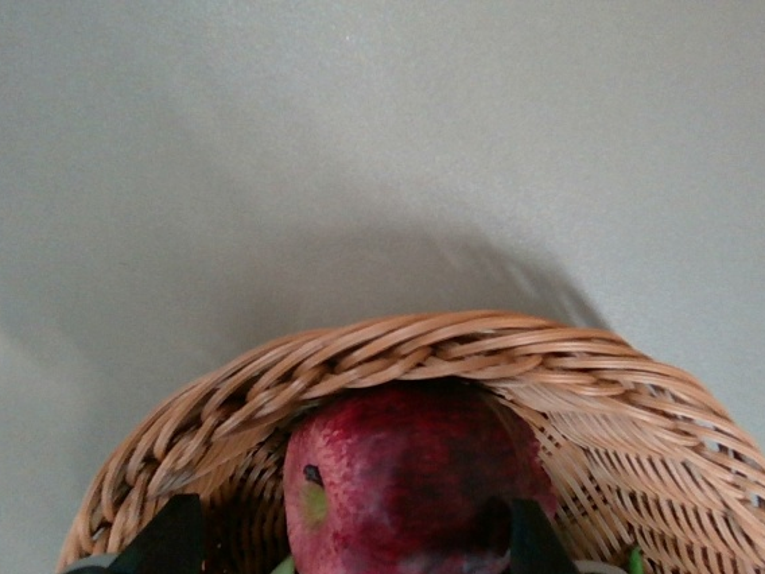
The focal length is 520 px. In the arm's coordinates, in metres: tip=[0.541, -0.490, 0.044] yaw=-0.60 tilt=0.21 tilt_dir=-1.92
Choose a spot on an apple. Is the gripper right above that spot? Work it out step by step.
Apple: pixel (404, 527)
Spot straight below the gripper: (355, 526)
Offset right in the picture ≈ 0.014 m
Offset up in the picture ≈ 0.019 m
Picture right, in the arm's axes = (cos(yaw), sin(yaw)) = (cos(-0.60), sin(-0.60)) = (0.825, -0.565)
Picture up, in the arm's axes = (-sin(yaw), cos(yaw)) = (0.565, 0.825)
Move = offset right * picture right + offset up * picture up = 0.014 * (0.825, -0.565) + 0.019 * (0.565, 0.825) = (0.022, 0.008) m
Target = tip + move = (0.541, -0.490) + (0.022, 0.008) = (0.563, -0.482) m
Length of the move = sqrt(0.022^2 + 0.008^2) = 0.023 m
Lined up (within 0.02 m)? 0.023 >= 0.02, so no
